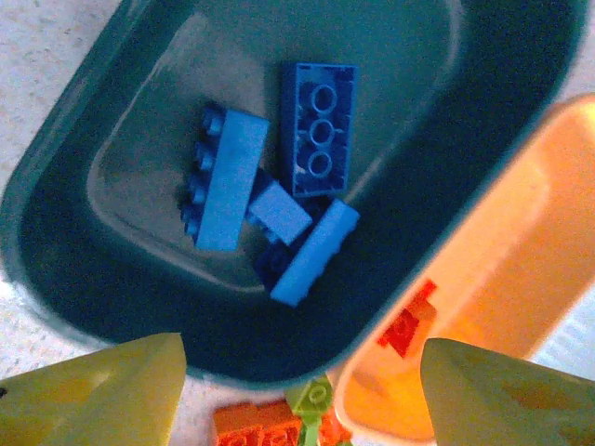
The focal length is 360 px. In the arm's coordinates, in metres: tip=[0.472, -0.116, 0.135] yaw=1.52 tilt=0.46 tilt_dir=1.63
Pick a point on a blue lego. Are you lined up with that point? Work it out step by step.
Blue lego: at (319, 90)
Going straight down, the gripper lands at: (219, 226)
Error right in the image ~ 0.056 m
Error up in the image ~ 0.056 m
Image right, in the arm's axes = (cos(yaw), sin(yaw)) = (cos(1.52), sin(1.52)) = (0.051, 0.999)
Image up, in the arm's axes = (-sin(yaw), cos(yaw)) = (-0.999, 0.051)
Move = error right * image right + error up * image up = 0.056 * (0.051, 0.999) + 0.056 * (-0.999, 0.051) = (-0.053, 0.059) m
Goal = tip + move = (0.472, -0.116) + (-0.053, 0.059) = (0.419, -0.057) m
Length of the move = sqrt((-0.053)**2 + 0.059**2) = 0.079 m
Lined up (within 0.02 m)? 0.079 >= 0.02, so no
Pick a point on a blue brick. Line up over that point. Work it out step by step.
Blue brick: at (288, 269)
Going straight down, the gripper lands at: (219, 226)
Error right in the image ~ 0.034 m
Error up in the image ~ -0.032 m
Image right, in the arm's axes = (cos(yaw), sin(yaw)) = (cos(1.52), sin(1.52)) = (0.051, 0.999)
Image up, in the arm's axes = (-sin(yaw), cos(yaw)) = (-0.999, 0.051)
Move = error right * image right + error up * image up = 0.034 * (0.051, 0.999) + (-0.032) * (-0.999, 0.051) = (0.034, 0.032) m
Goal = tip + move = (0.472, -0.116) + (0.034, 0.032) = (0.506, -0.084) m
Length of the move = sqrt(0.034**2 + 0.032**2) = 0.047 m
Lined up before the move (within 0.02 m)? 0.047 >= 0.02, so no
